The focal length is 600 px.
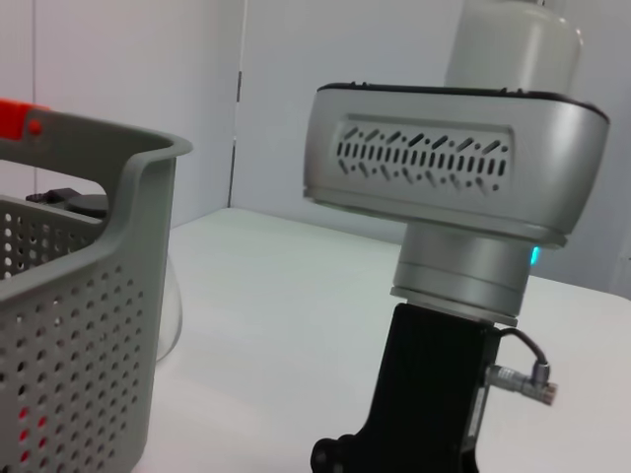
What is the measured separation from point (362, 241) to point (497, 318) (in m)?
0.599

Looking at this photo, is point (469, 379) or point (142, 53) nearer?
point (469, 379)

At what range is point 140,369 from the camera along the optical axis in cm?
32.1

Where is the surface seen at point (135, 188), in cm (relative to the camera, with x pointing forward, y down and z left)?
(26.4, -2.3, 7.6)

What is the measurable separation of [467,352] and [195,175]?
640mm

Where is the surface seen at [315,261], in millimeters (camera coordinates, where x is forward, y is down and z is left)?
(742, 26, -8)

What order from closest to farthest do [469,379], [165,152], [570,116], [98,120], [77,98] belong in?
[570,116] → [469,379] → [165,152] → [98,120] → [77,98]

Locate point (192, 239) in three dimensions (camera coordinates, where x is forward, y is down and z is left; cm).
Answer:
(76.0, -0.1, 14.7)

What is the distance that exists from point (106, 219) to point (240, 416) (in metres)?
0.161

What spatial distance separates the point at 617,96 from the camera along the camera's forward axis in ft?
2.501

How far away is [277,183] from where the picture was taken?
2.992ft

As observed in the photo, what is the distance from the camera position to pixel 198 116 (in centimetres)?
80.8

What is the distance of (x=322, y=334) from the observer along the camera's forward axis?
0.549 m

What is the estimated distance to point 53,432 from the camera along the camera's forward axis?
256 mm

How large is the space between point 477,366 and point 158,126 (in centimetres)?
57.5

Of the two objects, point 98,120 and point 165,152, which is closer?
point 165,152

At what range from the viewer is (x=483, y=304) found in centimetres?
24.6

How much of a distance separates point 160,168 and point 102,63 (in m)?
0.382

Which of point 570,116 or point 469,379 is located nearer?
point 570,116

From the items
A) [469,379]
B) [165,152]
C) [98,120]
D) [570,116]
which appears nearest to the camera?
[570,116]

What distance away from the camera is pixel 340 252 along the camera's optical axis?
789 millimetres

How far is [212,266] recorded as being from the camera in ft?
2.223

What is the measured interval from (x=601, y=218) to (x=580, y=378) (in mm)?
342
